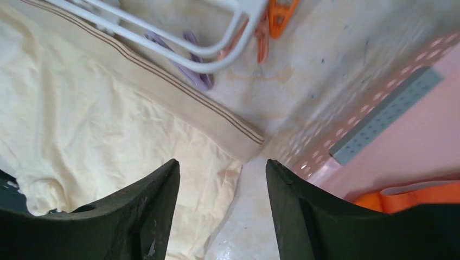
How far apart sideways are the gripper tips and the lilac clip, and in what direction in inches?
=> Left 1.0 inches
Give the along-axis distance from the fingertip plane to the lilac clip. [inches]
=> 4.6 inches
